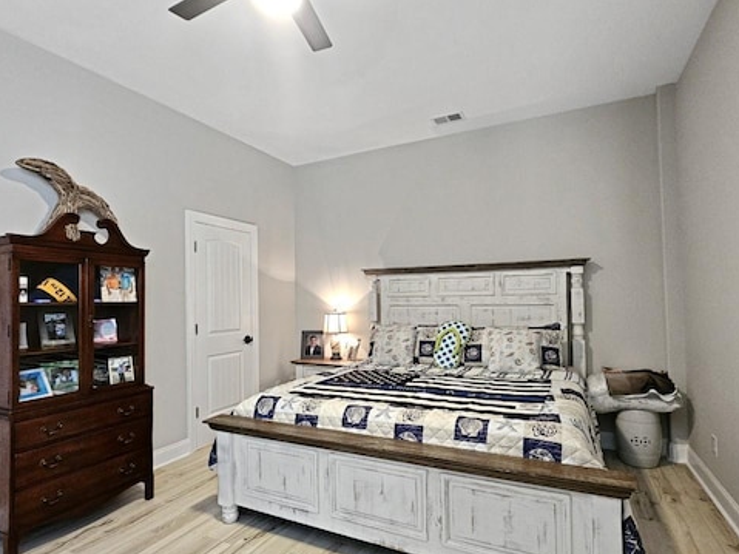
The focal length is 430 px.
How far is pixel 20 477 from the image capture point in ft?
7.18

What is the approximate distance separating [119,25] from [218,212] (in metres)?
1.69

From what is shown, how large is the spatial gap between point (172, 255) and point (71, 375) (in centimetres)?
129

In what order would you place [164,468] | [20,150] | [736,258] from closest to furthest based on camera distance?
[736,258] < [20,150] < [164,468]

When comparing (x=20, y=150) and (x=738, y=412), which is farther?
(x=20, y=150)

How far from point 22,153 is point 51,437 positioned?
1.71 m

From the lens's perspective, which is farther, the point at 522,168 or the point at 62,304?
the point at 522,168

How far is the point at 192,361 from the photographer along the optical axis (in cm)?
369

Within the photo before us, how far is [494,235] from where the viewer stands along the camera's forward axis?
4.04 meters

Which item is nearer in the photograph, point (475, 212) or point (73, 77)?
point (73, 77)

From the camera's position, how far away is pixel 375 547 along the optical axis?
223 centimetres

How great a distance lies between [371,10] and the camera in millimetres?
2459

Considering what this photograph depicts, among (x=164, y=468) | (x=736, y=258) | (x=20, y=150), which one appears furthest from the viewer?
(x=164, y=468)

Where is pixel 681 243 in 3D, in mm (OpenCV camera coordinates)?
(2339, -251, 3196)

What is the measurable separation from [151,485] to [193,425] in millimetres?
868

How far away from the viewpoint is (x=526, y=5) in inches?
95.4

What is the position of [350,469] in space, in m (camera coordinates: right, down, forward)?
(-0.09, 0.98, 2.16)

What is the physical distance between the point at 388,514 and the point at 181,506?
146 cm

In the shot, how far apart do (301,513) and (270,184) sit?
3.42m

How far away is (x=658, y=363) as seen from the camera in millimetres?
3400

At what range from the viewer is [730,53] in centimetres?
225

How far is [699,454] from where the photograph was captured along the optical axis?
2861mm

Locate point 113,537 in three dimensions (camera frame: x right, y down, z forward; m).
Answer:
(-1.41, 1.44, 2.36)
